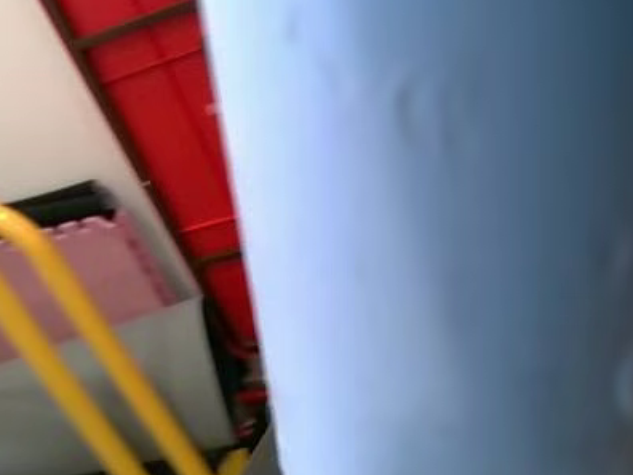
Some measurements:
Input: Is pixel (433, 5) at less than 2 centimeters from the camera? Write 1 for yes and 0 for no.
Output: 0
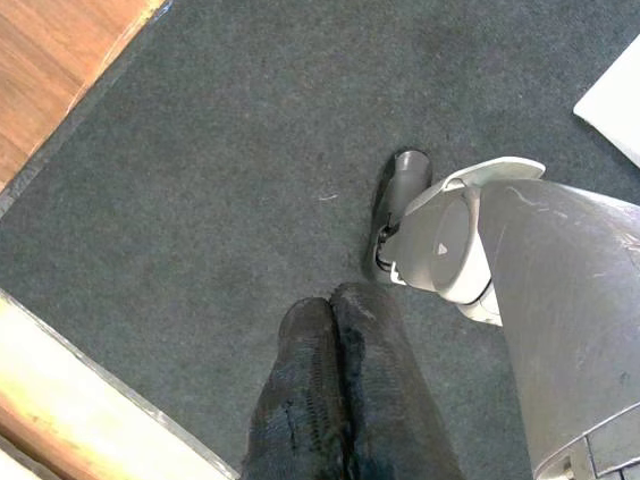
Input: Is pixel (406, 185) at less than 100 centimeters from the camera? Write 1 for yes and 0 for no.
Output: 1
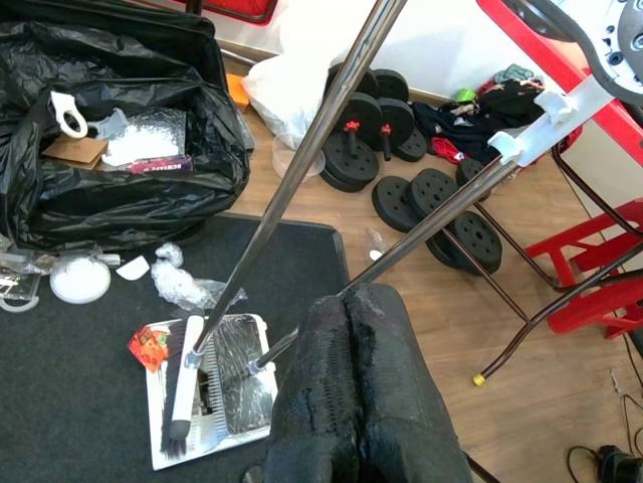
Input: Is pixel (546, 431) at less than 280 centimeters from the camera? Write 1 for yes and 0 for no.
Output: 1
